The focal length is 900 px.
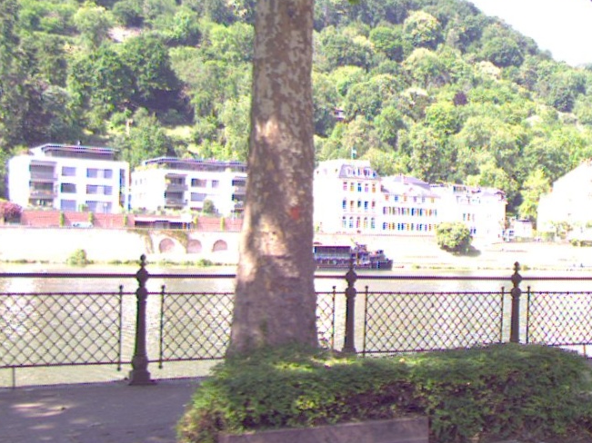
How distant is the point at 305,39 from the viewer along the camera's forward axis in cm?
672

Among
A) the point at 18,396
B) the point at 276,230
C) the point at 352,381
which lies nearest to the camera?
the point at 352,381

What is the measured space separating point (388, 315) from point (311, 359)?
191 inches

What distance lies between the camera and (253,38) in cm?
656

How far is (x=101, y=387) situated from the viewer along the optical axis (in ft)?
28.4

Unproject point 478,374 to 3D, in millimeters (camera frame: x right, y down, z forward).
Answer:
(1389, 1113, 6666)

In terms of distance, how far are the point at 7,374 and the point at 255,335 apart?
145 inches

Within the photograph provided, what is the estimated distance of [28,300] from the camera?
29.5 ft

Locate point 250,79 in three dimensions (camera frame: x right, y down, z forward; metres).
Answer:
(-0.32, -0.99, 6.58)

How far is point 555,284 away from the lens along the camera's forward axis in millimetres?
11987

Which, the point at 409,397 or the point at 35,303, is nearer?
the point at 409,397

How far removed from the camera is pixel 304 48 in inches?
265

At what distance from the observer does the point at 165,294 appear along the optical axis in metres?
9.57

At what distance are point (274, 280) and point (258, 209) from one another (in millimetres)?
508

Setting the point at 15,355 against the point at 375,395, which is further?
the point at 15,355

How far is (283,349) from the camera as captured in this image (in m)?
6.17

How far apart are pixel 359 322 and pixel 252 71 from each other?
186 inches

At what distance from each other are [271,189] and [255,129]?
43cm

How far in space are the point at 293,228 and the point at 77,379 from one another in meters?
3.61

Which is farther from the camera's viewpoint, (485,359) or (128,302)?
(128,302)

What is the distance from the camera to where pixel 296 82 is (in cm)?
665

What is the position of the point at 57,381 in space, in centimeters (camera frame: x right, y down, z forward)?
(-233, 152, 896)

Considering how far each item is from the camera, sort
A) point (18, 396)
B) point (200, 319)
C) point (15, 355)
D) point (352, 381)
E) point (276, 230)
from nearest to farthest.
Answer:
point (352, 381) → point (276, 230) → point (18, 396) → point (15, 355) → point (200, 319)
